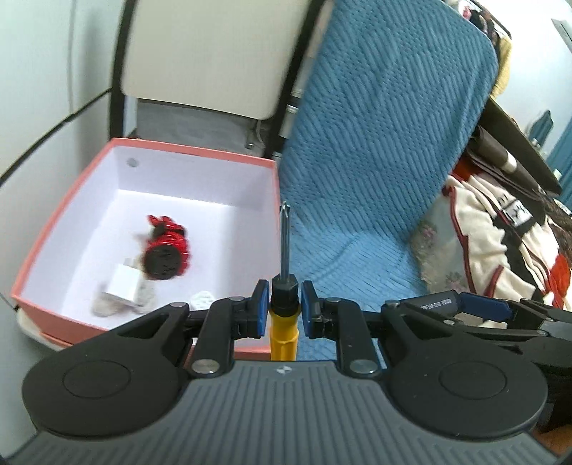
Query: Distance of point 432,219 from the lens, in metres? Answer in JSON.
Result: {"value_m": 0.566}
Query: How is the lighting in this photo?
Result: The scene is brightly and fairly evenly lit.
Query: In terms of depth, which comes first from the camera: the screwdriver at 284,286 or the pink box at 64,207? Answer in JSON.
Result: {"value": "screwdriver"}
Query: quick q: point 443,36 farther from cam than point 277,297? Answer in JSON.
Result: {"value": true}
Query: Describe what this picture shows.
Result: A black gripper holds a screwdriver with a yellow handle in front of a blue cloth, with a pink-rimmed white box holding a few small items to the left and a patterned fabric bundle to the right.
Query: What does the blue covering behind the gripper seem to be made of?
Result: It seems to be made of a textured, quilted-looking fabric.
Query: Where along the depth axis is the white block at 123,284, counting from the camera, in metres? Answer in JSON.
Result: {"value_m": 0.274}
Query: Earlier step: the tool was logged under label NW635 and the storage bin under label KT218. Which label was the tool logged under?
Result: The tool was logged under label NW635.
